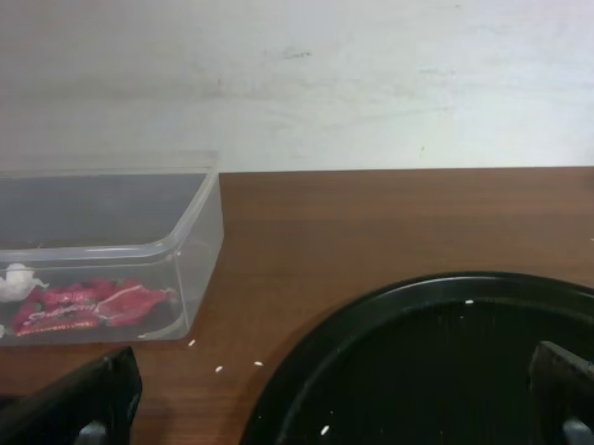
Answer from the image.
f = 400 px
Input: Sideways distance, fingertips to the black tray located at (404,375)? In cm, please. Roughly is fine. Number only. Count right as positive.
Output: +5
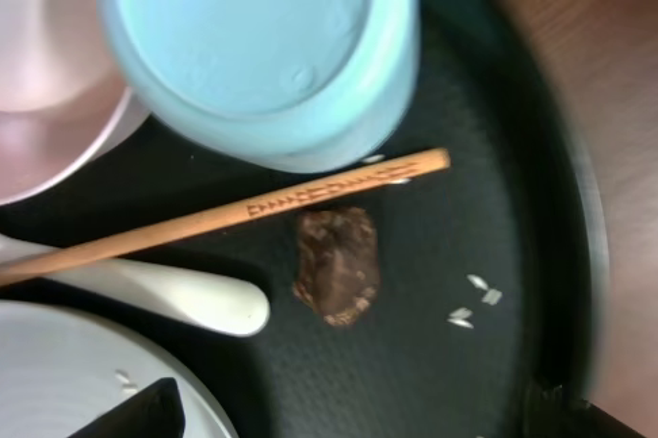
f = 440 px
Input: Sideways distance, fingertips to the plate located at (29,364)? In cm, please. Roughly is fine. Number only. Positive means right.
Output: -14
